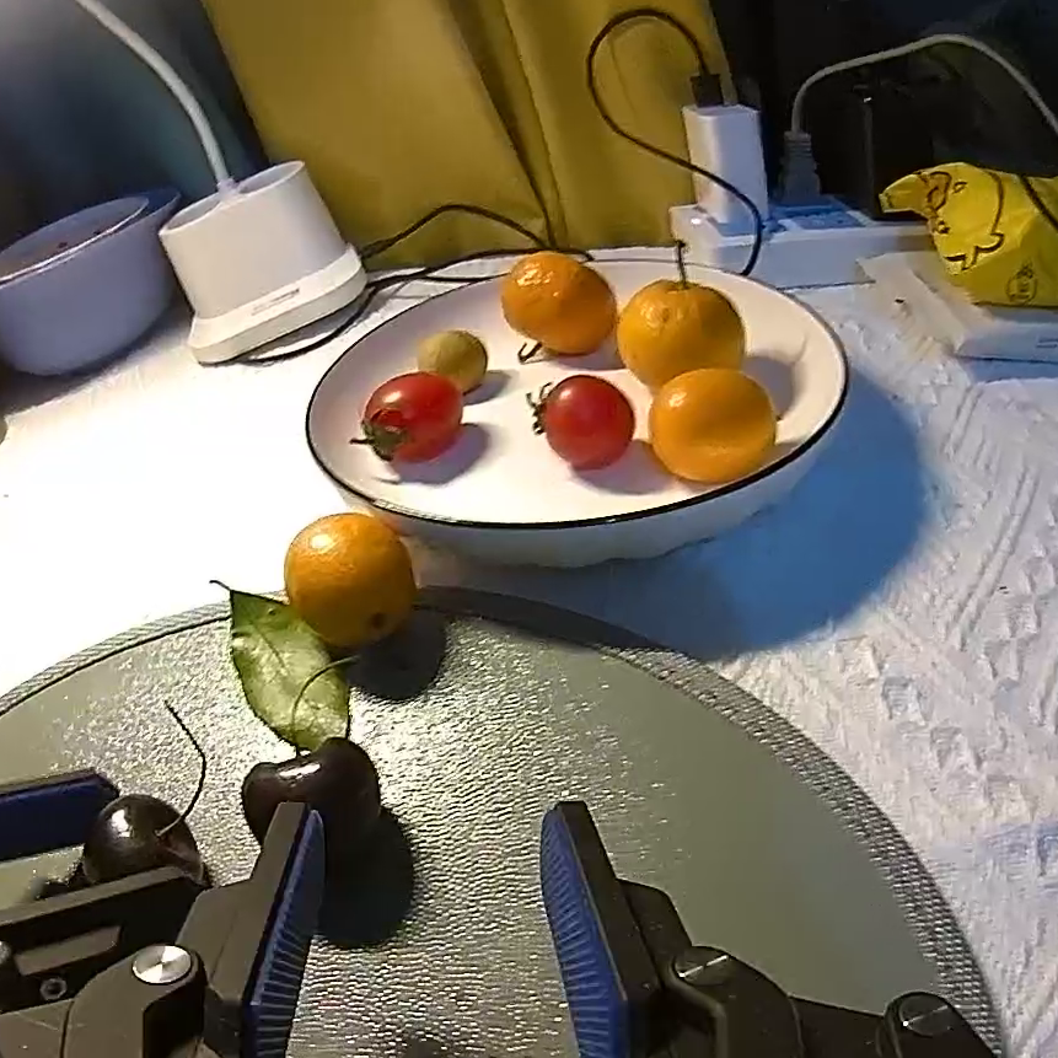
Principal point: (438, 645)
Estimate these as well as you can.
Q: Give the green leaf's coordinates in the camera frame, in inches, with axes x right, y down, z forward.
A: (-1.5, 0.4, 7.8)
